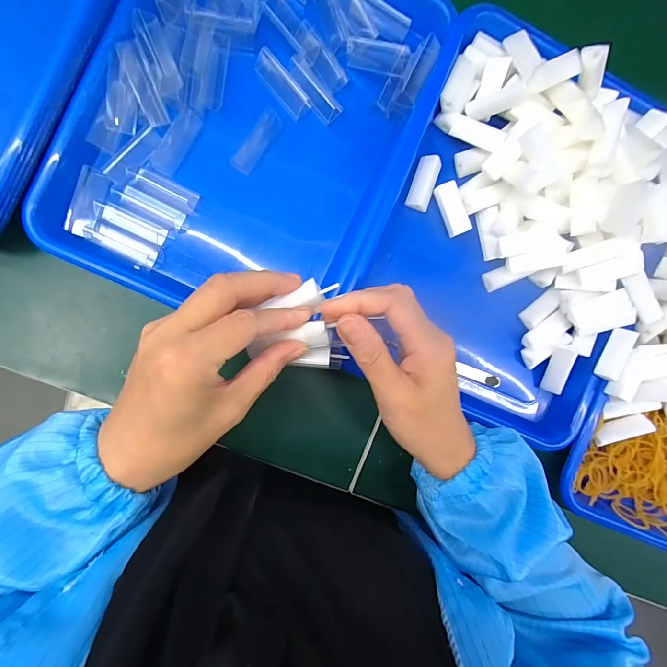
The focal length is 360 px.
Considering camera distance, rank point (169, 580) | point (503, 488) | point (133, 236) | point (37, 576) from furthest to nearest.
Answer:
point (133, 236) > point (503, 488) > point (37, 576) > point (169, 580)

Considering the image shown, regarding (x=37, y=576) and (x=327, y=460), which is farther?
(x=327, y=460)

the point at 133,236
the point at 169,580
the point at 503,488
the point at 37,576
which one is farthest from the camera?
the point at 133,236

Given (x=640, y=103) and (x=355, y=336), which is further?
(x=640, y=103)

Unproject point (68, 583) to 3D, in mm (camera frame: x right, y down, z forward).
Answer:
(-127, 120, 172)

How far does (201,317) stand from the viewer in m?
0.192

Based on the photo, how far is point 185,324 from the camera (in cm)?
18.7

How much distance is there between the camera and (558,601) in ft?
0.821

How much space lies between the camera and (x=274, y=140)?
1.026ft

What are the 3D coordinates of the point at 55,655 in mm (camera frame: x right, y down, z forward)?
(-107, 123, 137)

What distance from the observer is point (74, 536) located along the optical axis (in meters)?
0.195

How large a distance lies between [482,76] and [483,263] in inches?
6.29

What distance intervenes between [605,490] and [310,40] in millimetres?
490

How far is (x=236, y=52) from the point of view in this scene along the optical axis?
29.6 centimetres

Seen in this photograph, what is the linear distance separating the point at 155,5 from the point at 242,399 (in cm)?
30.5

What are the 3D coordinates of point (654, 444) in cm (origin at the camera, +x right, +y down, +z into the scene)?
(30.1, 10.4, 33.6)

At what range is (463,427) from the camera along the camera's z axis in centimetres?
24.5

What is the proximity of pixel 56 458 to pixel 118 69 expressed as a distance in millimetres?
283

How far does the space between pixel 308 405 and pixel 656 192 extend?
33.7 cm

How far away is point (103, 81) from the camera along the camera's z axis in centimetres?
27.5

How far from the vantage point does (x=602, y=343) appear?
32.4cm

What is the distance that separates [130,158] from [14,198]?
86 mm

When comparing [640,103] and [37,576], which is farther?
[640,103]
